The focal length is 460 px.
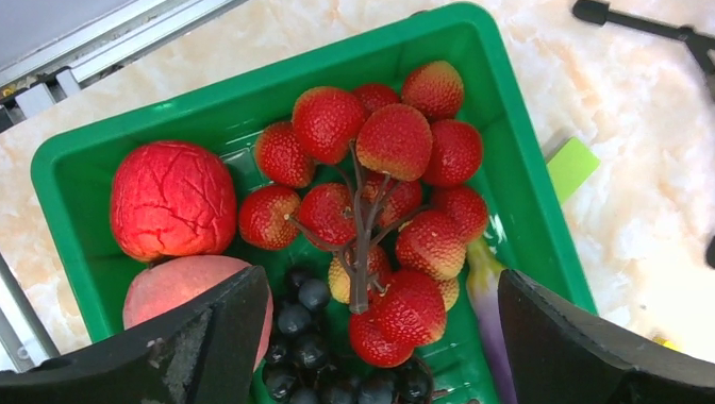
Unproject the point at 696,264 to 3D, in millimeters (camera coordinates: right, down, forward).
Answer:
(230, 42, 297)

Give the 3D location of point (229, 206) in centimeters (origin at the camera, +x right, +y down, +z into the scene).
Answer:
(-6.9, 0.3, 25.3)

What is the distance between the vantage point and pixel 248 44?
302 mm

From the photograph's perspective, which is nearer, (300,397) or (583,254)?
(300,397)

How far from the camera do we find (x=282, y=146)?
0.851 ft

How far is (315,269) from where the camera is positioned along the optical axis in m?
0.287

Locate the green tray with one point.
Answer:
(517,180)

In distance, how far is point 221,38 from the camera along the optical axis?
0.302m

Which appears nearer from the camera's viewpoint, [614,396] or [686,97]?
[614,396]

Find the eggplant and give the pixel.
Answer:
[494,327]

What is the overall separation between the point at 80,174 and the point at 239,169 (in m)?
0.084

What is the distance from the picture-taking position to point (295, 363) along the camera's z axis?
0.823ft

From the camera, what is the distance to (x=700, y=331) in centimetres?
29.4

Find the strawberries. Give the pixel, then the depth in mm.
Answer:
(388, 144), 223 mm

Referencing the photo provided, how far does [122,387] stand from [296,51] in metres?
0.264

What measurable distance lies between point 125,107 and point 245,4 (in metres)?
0.101

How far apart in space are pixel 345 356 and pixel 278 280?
2.47 inches

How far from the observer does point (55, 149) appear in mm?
231

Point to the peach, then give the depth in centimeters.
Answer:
(186, 285), 22.0 centimeters

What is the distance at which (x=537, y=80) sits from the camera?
30.2 cm

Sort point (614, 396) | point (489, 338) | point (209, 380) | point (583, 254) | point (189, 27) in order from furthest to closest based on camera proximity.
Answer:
point (189, 27) > point (583, 254) > point (489, 338) > point (209, 380) > point (614, 396)
